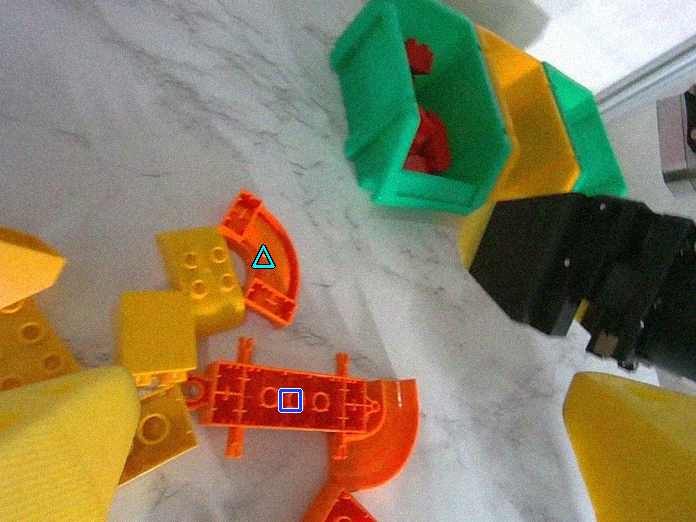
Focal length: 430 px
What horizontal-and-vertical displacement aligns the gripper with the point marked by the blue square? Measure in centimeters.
left: 3.4; down: 10.8
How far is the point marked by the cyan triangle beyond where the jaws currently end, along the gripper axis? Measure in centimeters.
16.3
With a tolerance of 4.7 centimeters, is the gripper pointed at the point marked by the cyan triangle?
No
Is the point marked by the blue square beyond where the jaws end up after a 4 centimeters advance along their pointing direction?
Yes
